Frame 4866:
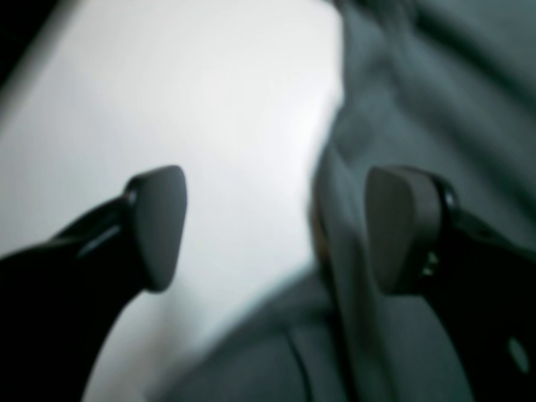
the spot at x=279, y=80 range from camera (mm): 228
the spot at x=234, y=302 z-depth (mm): 184
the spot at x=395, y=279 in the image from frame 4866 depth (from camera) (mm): 80
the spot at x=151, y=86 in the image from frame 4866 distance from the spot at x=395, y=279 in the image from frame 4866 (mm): 239
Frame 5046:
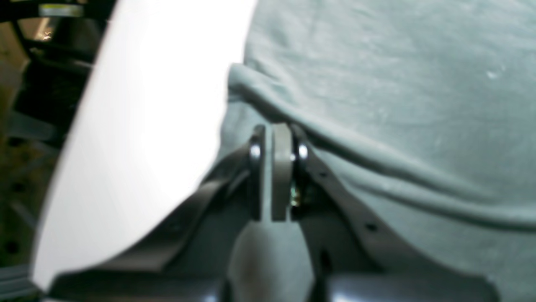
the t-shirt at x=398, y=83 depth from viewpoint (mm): 210
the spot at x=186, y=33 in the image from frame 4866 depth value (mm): 259
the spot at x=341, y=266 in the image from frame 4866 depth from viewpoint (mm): 162
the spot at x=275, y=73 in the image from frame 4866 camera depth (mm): 231
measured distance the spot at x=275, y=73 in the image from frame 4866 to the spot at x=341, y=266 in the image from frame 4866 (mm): 153
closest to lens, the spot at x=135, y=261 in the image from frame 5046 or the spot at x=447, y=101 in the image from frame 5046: spot at x=135, y=261 in the image from frame 5046
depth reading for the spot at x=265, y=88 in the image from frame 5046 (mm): 231
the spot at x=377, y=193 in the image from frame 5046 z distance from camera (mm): 199
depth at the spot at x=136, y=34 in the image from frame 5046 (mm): 268
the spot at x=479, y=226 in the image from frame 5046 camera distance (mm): 181
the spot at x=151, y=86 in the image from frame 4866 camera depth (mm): 247
